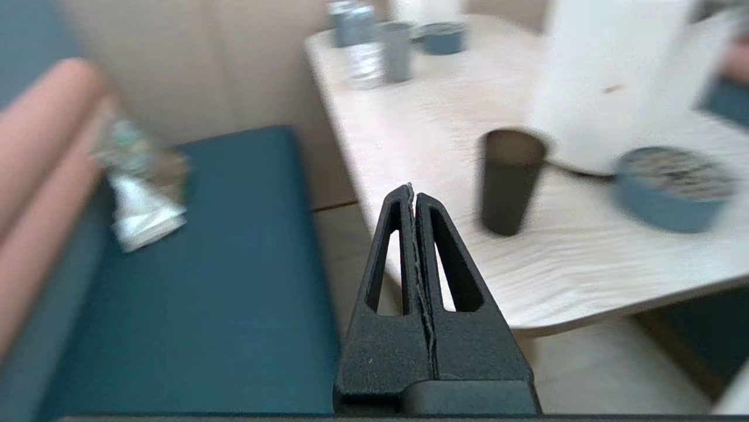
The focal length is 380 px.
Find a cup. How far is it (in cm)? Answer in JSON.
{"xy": [509, 179], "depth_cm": 41.4}
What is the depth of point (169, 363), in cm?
73.2
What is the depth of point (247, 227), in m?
1.040
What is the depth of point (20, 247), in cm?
67.6
